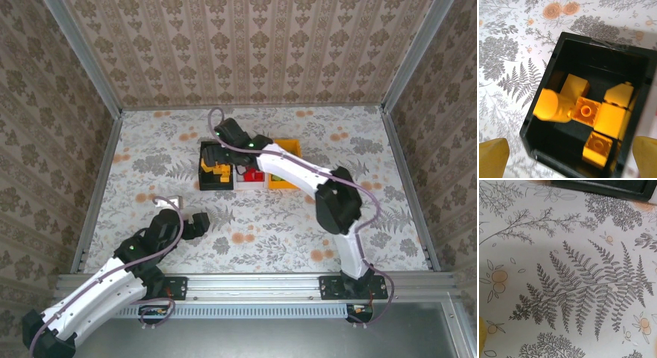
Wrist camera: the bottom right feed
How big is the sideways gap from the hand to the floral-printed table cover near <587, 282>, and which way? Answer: 7 mm to the right
